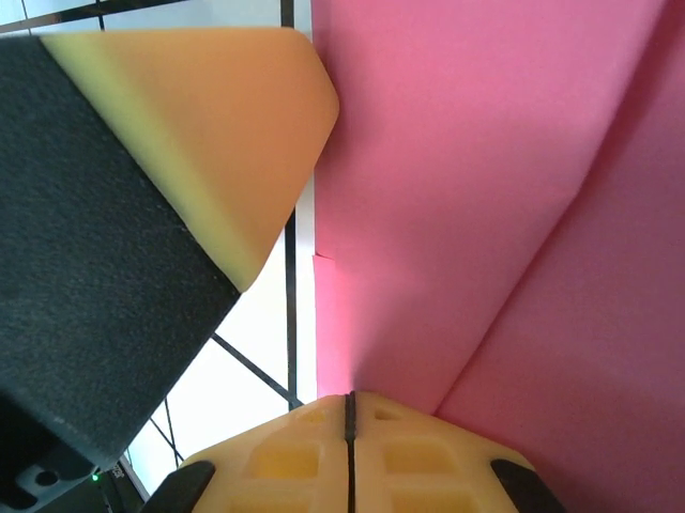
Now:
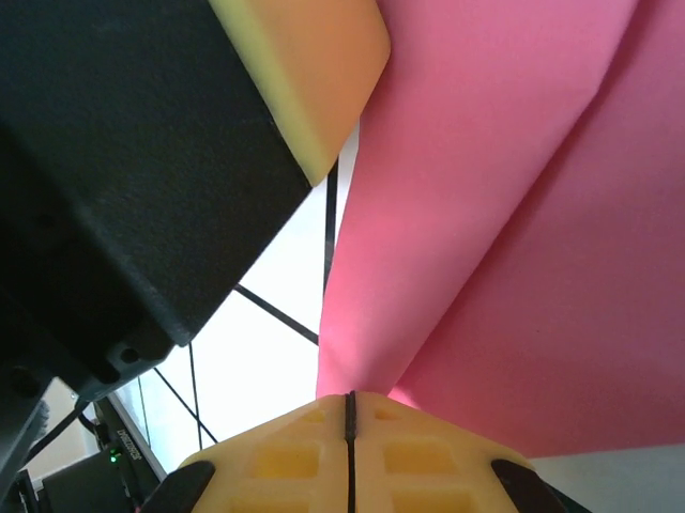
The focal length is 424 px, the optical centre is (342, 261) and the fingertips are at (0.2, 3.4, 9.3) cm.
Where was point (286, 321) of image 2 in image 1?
[252, 369]
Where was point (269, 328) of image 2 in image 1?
[237, 375]
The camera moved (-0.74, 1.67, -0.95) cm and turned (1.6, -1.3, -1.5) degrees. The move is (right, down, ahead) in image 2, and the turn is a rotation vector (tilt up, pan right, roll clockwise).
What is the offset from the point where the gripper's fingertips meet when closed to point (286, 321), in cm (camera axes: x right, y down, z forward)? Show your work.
In image 1: (252, 369)
Lens distortion: small
Corrected for the turn = (252, 369) rotated by (-1.6, 1.3, 1.5) degrees = (258, 379)
Parallax in y = 379 - 321 = 58 px
Pixels from centre = 379 - 261 = 118 px
Depth = (focal length · move down - pixels from centre · move ahead) / parallax = (424 · 1.67 - 118 · (-0.95)) / 58 = (708.08 - (-112.1)) / 58 = 820.18 / 58 = 14.1 cm
Right of the camera = (x - centre x) · depth / focal length = (286 - 342) · 14.1 / 424 = -1.9 cm
Down from the camera = (y - centre y) · depth / focal length = (321 - 261) · 14.1 / 424 = 2.0 cm
From the fingertips = (right, down, depth) - fingertips = (-1.9, 2.0, 14.1) - (0.2, 3.4, 9.3) = (-2.1, -1.4, 4.8) cm
Between the fingers? no
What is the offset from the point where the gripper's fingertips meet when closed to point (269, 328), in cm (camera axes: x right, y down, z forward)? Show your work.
In image 1: (237, 375)
Lens distortion: small
Corrected for the turn = (237, 375) rotated by (-1.6, 1.3, 1.5) degrees = (243, 384)
Parallax in y = 384 - 328 = 56 px
Pixels from centre = 384 - 261 = 123 px
Depth = (focal length · move down - pixels from centre · move ahead) / parallax = (424 · 1.67 - 123 · (-0.95)) / 56 = (708.08 - (-116.85)) / 56 = 824.93 / 56 = 14.7 cm
Right of the camera = (x - centre x) · depth / focal length = (269 - 342) · 14.7 / 424 = -2.5 cm
Down from the camera = (y - centre y) · depth / focal length = (328 - 261) · 14.7 / 424 = 2.3 cm
From the fingertips = (right, down, depth) - fingertips = (-2.5, 2.3, 14.7) - (0.2, 3.4, 9.3) = (-2.7, -1.1, 5.4) cm
Between the fingers? no
